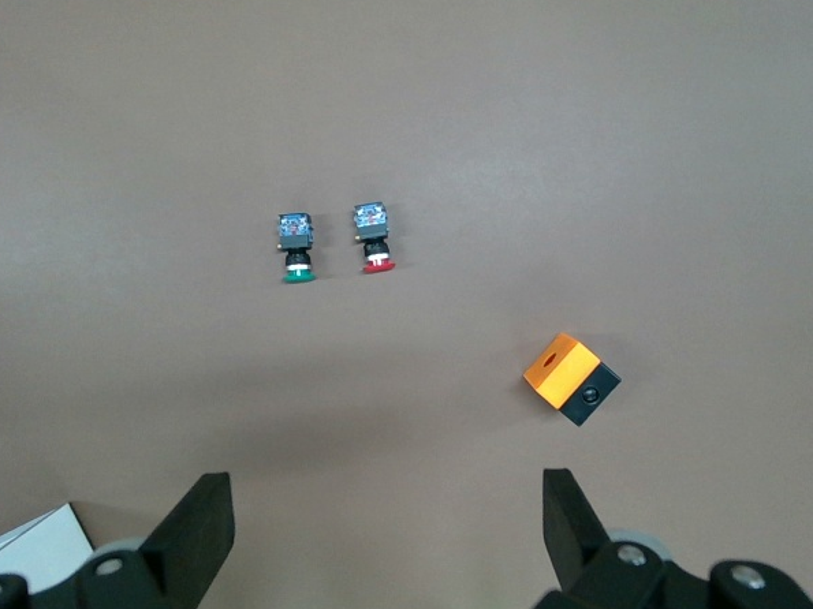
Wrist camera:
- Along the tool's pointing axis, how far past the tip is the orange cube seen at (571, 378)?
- 40.2 centimeters
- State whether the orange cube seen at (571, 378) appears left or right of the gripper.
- right
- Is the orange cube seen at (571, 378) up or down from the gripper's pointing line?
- down
